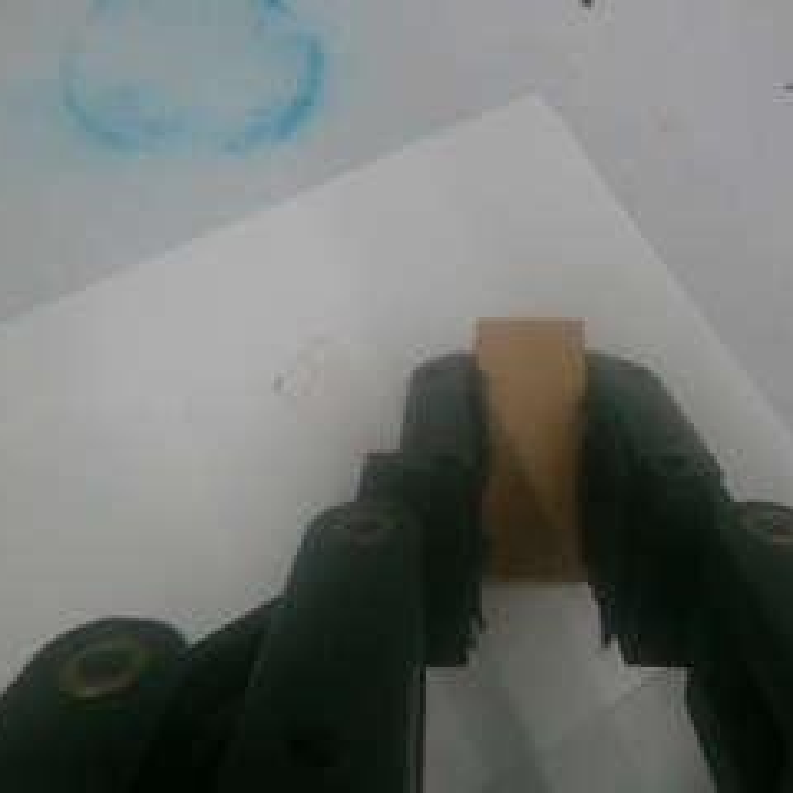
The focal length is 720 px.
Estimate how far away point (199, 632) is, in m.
0.104
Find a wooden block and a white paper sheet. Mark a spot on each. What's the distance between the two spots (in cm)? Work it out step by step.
Wooden block: at (530, 351), depth ≈ 9.6 cm
White paper sheet: at (80, 470), depth ≈ 11.0 cm
Difference in the image plane ≈ 7.0 cm
Depth difference = 11.0 - 9.6 = 1.4 cm
Straight-line distance = sqrt(difference in the image plane^2 + depth difference^2) = sqrt(7.0^2 + 1.4^2) = 7.1 cm
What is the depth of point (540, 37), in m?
0.145
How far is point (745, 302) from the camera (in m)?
0.129
